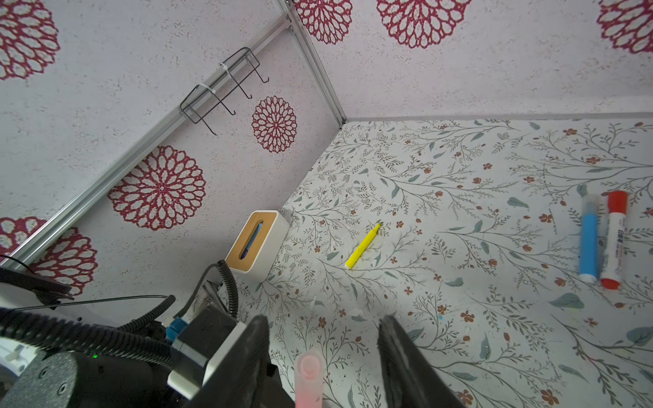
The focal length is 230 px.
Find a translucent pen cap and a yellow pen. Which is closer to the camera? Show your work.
Translucent pen cap: at (590, 200), depth ≈ 35.6 cm
Yellow pen: at (366, 242), depth ≈ 50.2 cm
Compare the depths: 35.6 < 50.2
Closer to the camera: translucent pen cap
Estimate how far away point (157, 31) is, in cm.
52.0
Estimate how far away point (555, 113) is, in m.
0.49
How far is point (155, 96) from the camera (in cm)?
54.1
